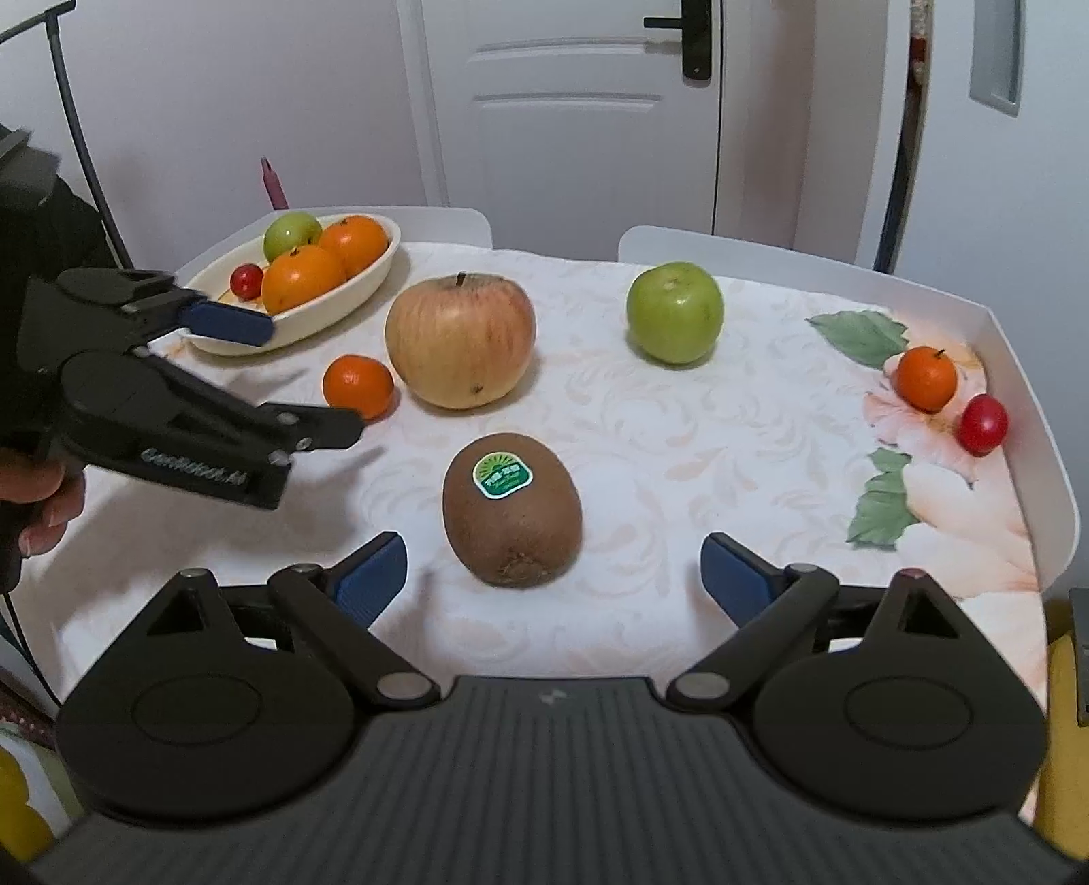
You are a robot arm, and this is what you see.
For grasp planning purposes, which is wider in reality, the small orange fruit at (924, 379) or the kiwi?
Answer: The kiwi.
Which way along the image's horizontal axis does the kiwi need to go to meet the red cherry tomato at (985, 422)? Reply with left or right.
Answer: Right.
To get to the small orange fruit at (924, 379) in this view, which way must the kiwi slide, left or right?
Answer: Right.
